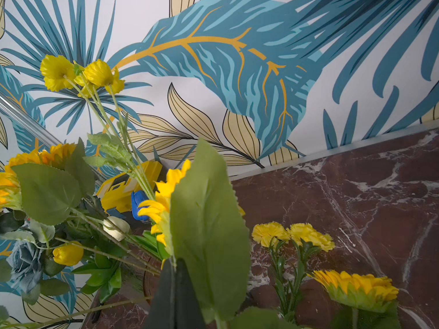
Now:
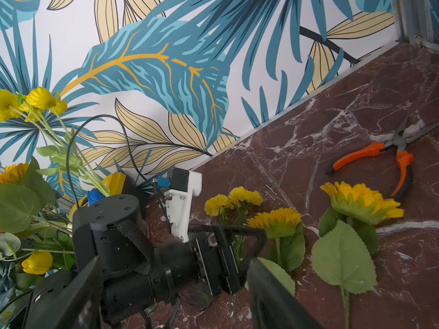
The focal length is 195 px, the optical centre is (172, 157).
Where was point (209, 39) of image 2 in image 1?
[306, 30]
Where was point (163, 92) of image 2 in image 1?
[227, 86]
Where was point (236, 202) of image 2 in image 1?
[296, 239]
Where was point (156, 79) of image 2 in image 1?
[223, 69]
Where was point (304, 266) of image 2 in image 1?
out of view
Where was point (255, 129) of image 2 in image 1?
[329, 150]
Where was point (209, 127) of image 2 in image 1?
[270, 137]
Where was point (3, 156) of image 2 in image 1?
[49, 120]
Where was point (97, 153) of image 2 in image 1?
[138, 136]
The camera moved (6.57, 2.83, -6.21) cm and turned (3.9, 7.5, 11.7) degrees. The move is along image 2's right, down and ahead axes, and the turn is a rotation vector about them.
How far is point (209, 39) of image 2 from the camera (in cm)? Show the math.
Match in image 1: (306, 30)
Lens distortion: small, but non-square pixels can throw off triangulation
Depth by eye ≈ 47.5 cm
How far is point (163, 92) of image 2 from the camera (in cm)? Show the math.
Match in image 1: (227, 86)
Lens distortion: small, but non-square pixels can throw off triangulation
Depth by eye ≈ 56.8 cm
